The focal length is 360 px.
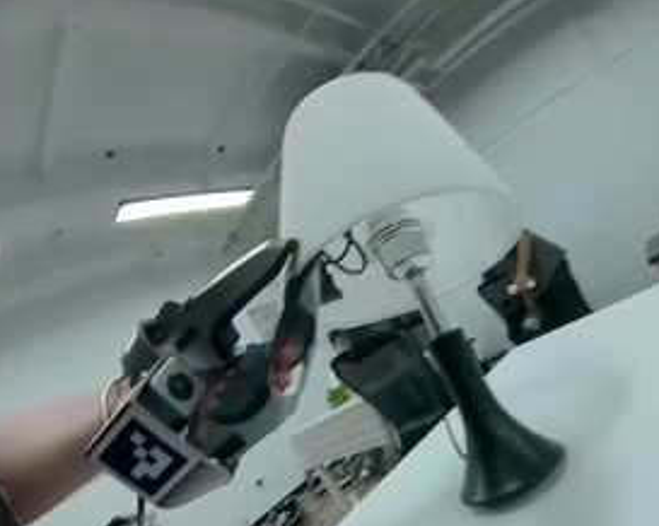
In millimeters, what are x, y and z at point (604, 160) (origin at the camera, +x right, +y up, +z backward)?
(2123, 992, -2442)

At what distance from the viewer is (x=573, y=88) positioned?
2.578 m

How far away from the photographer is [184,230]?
4.421 m

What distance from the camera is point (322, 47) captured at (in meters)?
3.071

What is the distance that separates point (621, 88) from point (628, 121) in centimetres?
29.3

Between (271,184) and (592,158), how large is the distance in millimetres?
3292

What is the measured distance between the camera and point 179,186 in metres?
3.828

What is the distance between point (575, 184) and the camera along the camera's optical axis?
266.1 centimetres

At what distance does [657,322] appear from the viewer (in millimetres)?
356

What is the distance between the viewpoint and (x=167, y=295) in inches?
175.18

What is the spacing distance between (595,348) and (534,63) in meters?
3.337

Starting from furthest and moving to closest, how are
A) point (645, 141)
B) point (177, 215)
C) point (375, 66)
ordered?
point (177, 215) > point (375, 66) > point (645, 141)

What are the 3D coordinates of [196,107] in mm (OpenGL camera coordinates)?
(-1195, 1347, -3362)

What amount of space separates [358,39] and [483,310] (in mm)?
2860

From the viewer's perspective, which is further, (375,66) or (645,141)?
(375,66)

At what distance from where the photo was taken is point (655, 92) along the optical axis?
6.715 ft

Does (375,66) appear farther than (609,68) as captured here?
Yes
